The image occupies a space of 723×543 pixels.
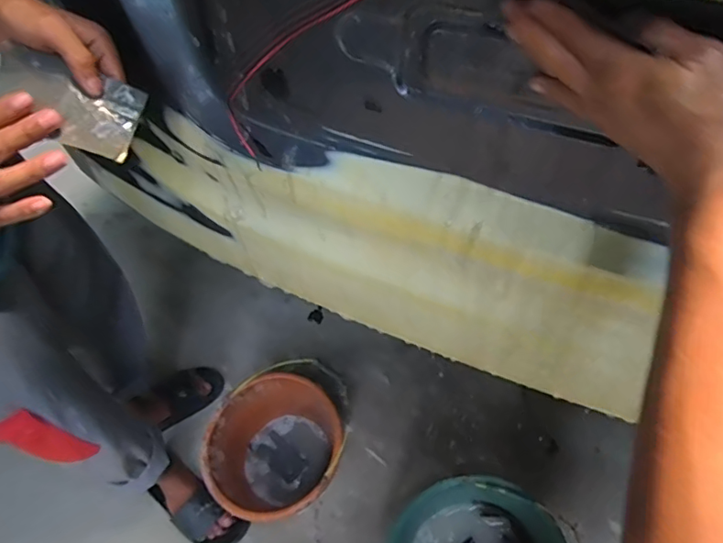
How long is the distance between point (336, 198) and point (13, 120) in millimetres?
262

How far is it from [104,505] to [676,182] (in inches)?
49.16

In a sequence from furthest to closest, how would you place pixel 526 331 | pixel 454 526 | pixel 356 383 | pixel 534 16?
1. pixel 356 383
2. pixel 454 526
3. pixel 526 331
4. pixel 534 16

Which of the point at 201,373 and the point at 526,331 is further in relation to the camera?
the point at 201,373

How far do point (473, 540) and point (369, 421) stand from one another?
0.34 m

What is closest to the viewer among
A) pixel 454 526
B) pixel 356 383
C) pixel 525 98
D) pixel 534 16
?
pixel 534 16

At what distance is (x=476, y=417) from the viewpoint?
1.22 m

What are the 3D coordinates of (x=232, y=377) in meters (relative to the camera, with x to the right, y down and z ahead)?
(-0.322, 0.264, 1.339)

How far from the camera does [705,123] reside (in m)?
0.27

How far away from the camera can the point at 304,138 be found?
1.584 feet

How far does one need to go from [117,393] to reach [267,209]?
0.76 meters

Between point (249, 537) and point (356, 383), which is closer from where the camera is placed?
point (249, 537)

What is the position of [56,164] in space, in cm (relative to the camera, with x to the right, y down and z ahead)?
(-23.8, -8.3, 42.0)

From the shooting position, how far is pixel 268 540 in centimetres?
114.6

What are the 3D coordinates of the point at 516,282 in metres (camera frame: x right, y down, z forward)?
(0.138, 0.010, 0.476)

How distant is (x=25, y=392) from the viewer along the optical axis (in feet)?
2.34

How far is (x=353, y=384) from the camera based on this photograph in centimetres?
132.8

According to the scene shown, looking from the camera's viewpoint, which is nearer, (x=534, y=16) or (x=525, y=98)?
(x=534, y=16)

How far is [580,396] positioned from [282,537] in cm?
82.5

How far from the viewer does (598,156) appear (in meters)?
0.38

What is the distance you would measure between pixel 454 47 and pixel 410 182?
0.385ft

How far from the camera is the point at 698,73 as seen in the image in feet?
0.88

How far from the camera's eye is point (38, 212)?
41.8 centimetres
